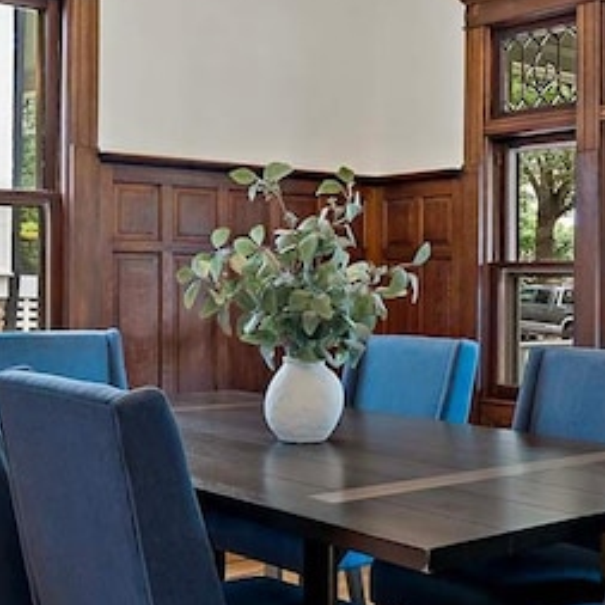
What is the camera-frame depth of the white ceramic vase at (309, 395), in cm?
308.0
